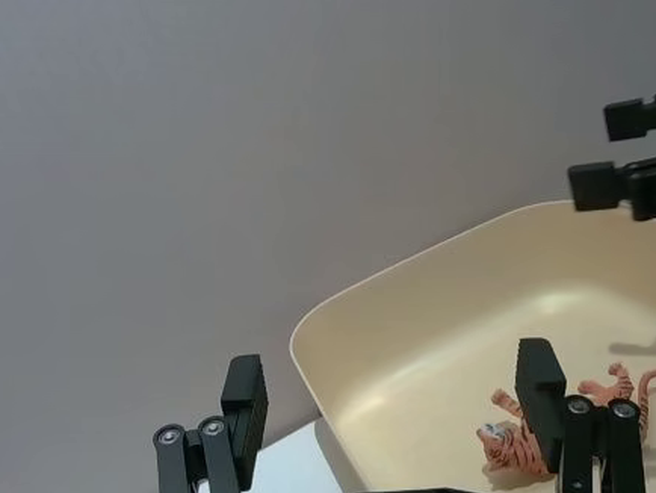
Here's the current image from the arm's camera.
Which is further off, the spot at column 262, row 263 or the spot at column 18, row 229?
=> The spot at column 262, row 263.
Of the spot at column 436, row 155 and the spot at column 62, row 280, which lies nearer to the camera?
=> The spot at column 62, row 280.
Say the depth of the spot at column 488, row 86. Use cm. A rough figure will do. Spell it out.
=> Forty-two centimetres.
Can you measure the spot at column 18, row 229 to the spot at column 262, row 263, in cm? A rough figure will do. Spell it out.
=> Fourteen centimetres.
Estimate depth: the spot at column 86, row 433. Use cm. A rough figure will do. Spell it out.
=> Thirty-seven centimetres.
